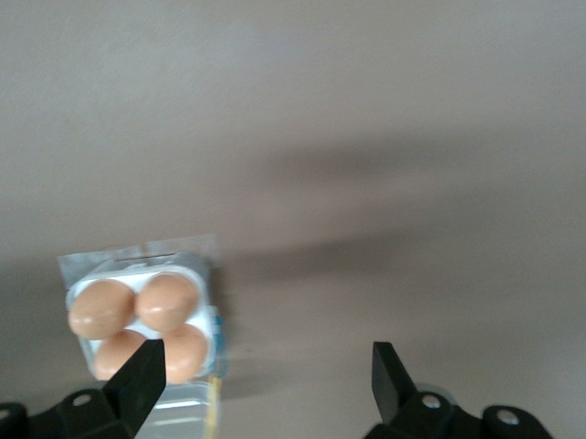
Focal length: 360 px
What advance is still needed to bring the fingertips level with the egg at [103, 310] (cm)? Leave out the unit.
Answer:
8.8
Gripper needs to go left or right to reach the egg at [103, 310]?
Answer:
left
